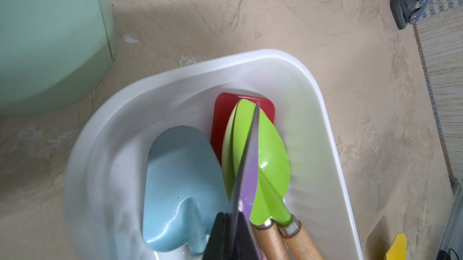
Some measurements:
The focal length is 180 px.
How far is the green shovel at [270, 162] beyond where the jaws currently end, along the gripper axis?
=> ~69 millimetres
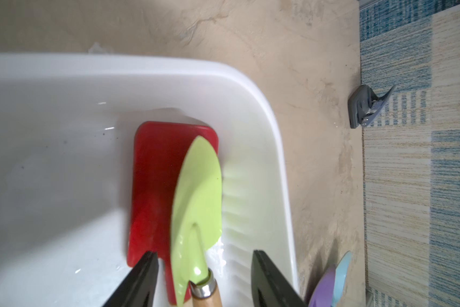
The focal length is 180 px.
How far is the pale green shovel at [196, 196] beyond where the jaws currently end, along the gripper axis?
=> ~26 millimetres
